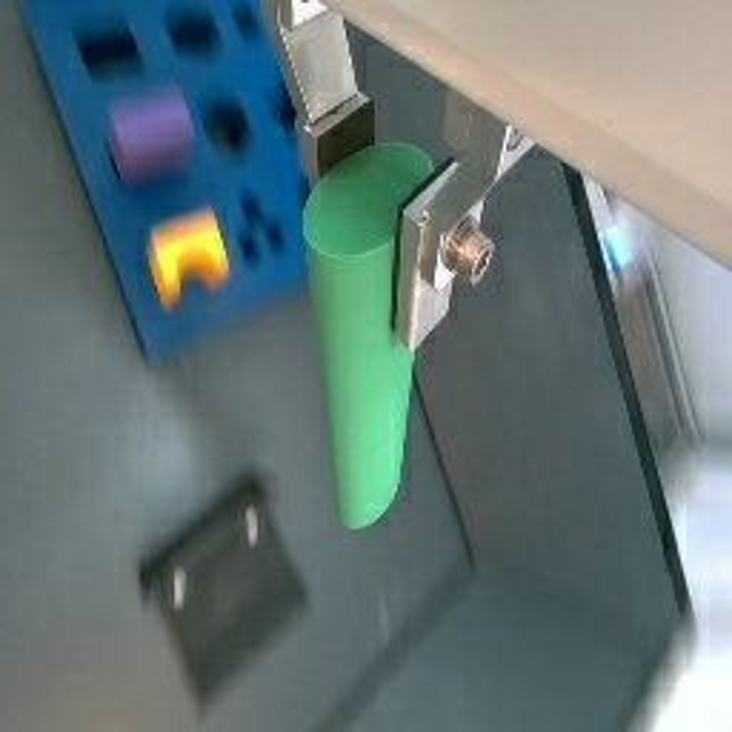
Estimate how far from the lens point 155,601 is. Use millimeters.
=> About 391 millimeters.
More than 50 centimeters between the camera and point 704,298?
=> Yes.
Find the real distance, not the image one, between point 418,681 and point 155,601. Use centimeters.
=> About 28.9 centimeters.
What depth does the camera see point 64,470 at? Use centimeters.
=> About 37.0 centimeters.
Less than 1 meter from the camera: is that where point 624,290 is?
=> Yes.
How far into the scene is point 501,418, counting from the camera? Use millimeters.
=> About 519 millimeters.
